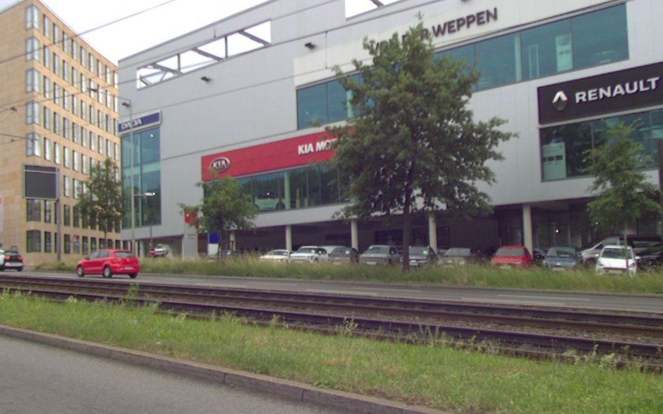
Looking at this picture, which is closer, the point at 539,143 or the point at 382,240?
the point at 539,143

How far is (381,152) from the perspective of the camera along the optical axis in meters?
26.8

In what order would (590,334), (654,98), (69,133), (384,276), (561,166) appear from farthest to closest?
1. (69,133)
2. (561,166)
3. (654,98)
4. (384,276)
5. (590,334)

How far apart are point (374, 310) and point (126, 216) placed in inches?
1355

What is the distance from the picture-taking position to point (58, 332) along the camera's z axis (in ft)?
30.9

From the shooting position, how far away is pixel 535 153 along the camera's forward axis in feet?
117

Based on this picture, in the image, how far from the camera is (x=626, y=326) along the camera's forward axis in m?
11.7

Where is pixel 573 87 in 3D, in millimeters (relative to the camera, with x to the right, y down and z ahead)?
(12848, -6138, 34377)

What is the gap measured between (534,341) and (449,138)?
60.3 ft

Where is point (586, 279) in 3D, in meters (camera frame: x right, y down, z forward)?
(9.47, 2.61, 23.89)

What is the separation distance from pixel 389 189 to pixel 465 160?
6.54 m

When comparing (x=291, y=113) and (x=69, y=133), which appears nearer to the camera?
(x=291, y=113)

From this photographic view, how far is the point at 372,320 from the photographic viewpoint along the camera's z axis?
41.6 feet

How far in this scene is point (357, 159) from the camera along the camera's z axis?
27716 mm

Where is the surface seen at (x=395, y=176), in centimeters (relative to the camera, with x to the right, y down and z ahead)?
(296, -137, 2990)

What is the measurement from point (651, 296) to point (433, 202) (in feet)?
43.7

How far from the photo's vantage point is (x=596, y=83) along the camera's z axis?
33695 millimetres

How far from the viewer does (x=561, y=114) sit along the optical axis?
3472 cm

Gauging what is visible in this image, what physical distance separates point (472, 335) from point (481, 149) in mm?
17470

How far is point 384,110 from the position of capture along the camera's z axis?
27.7 metres

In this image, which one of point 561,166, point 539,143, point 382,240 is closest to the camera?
point 539,143

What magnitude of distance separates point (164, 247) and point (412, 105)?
47.8m

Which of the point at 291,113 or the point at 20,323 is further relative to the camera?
the point at 291,113
